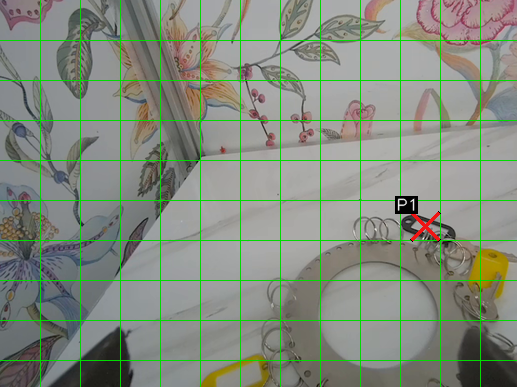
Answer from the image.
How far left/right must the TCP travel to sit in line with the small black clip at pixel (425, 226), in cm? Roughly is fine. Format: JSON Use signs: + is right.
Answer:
{"right_cm": 12}
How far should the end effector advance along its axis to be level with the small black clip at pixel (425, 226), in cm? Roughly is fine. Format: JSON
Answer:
{"value_cm": 19}
